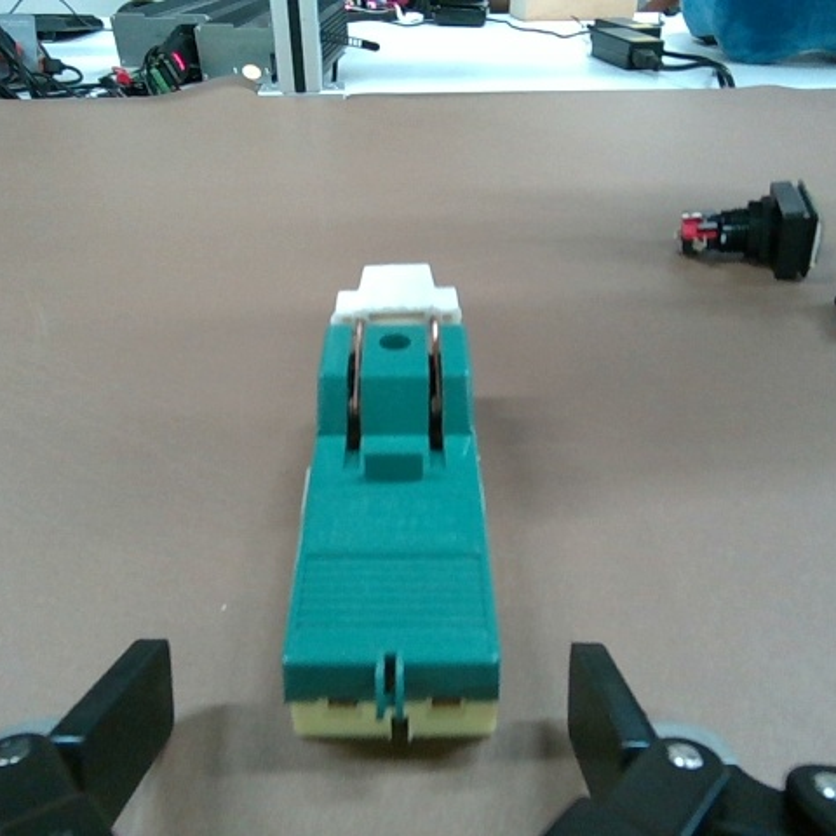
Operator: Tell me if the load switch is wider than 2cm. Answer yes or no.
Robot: Yes.
